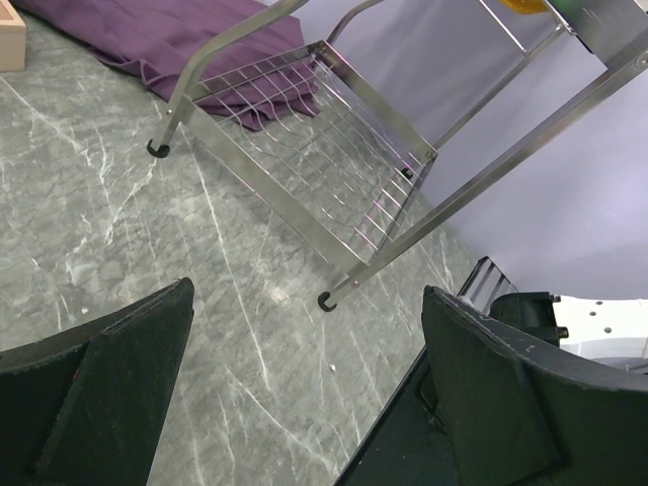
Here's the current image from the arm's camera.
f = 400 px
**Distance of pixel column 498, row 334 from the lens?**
Around 9.4 centimeters

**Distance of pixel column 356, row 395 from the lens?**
Around 42.7 centimeters

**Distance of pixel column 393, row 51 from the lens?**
Around 70.5 centimeters

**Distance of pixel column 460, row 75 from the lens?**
Around 66.6 centimeters

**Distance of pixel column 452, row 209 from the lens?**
Around 33.4 centimeters

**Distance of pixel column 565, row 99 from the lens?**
Around 60.3 centimeters

